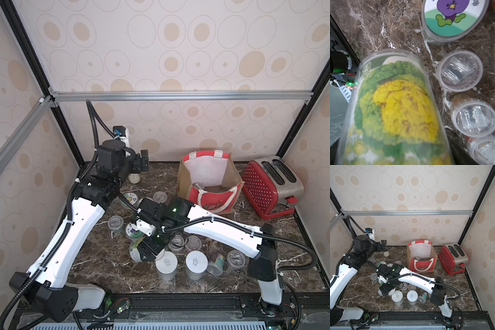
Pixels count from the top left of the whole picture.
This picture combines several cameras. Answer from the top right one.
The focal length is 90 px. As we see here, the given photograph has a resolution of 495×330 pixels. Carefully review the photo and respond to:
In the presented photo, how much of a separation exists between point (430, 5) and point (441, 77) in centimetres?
10.9

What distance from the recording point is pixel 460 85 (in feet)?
0.61

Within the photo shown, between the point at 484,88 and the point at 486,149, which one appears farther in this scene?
the point at 484,88

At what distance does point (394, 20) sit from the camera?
22.9 cm

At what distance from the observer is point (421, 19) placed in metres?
0.22

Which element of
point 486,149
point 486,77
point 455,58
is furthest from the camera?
point 486,77

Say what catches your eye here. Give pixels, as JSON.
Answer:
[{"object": "jar", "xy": [392, 106]}]

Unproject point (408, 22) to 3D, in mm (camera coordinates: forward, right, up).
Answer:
(228, -12, 138)

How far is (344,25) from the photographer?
0.798ft

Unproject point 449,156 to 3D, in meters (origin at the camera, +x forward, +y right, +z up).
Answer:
(0.063, 0.022, -0.043)

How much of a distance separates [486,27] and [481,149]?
0.23m

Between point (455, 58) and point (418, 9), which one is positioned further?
point (418, 9)

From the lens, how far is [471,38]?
0.739 feet

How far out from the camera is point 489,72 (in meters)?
0.24

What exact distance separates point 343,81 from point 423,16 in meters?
0.29

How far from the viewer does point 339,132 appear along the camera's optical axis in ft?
1.06

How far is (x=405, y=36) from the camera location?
235 millimetres

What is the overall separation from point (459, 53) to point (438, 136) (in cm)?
14.6
